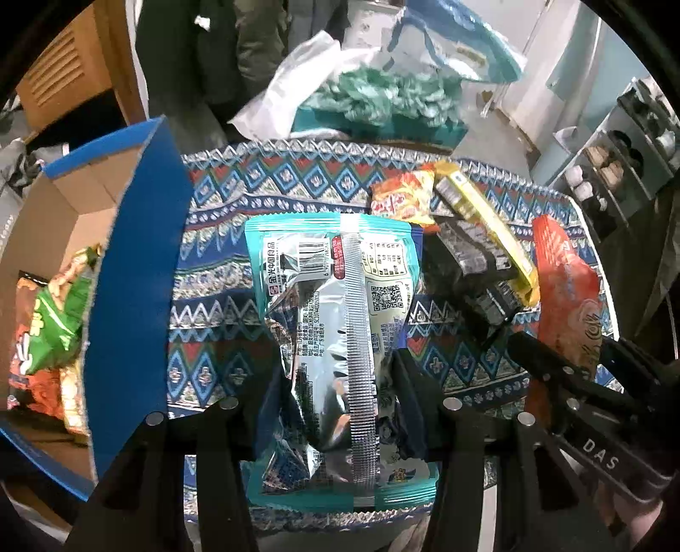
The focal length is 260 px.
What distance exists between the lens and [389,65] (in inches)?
15.73

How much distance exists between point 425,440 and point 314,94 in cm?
45.7

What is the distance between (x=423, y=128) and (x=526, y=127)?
1508 millimetres

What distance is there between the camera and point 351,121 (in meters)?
0.355

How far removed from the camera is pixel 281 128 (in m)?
0.364

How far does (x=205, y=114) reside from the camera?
0.537 meters

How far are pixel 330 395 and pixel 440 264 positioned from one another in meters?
0.180

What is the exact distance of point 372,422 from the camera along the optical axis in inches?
3.64

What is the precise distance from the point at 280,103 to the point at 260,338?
0.374 m

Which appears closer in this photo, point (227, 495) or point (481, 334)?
point (227, 495)

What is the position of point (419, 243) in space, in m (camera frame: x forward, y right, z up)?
(0.142, 0.046, 0.024)

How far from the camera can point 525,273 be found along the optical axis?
0.837 feet

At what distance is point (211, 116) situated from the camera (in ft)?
1.855

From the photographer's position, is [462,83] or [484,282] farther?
[462,83]

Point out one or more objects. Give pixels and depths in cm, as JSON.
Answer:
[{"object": "patterned tablecloth", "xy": [264, 204], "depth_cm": 24.5}, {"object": "open blue cardboard box", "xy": [131, 263], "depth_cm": 14.1}, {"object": "black packet", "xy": [472, 259], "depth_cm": 21.2}, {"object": "small orange-yellow bag", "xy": [404, 195], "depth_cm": 22.3}]

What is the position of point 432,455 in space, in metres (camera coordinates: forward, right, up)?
(0.062, 0.028, -0.051)

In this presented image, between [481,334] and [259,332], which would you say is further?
[481,334]

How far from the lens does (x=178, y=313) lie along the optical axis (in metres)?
0.212
